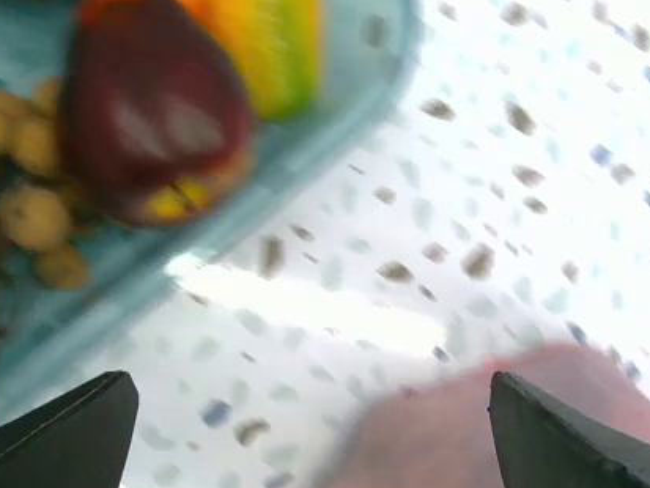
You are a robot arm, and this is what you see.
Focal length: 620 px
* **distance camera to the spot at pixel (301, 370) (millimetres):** 349
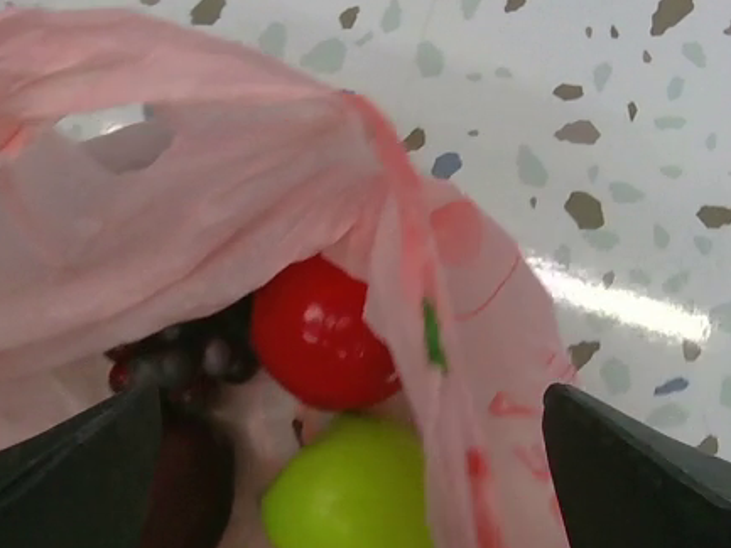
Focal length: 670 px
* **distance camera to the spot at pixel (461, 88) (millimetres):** 336
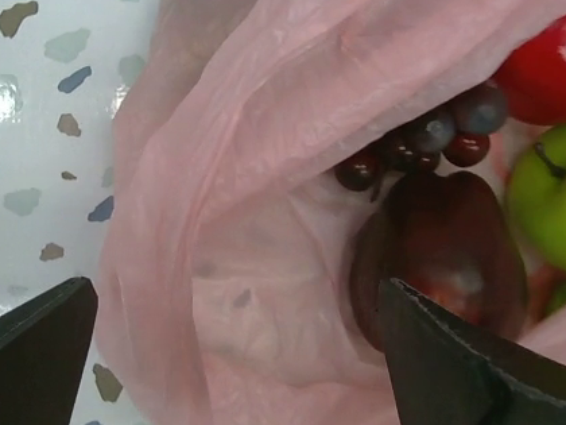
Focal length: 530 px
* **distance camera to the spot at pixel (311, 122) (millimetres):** 176
